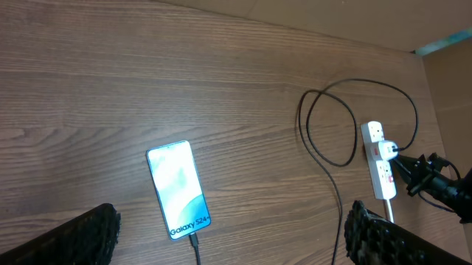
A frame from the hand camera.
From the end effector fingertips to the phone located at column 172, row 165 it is thirty-four centimetres.
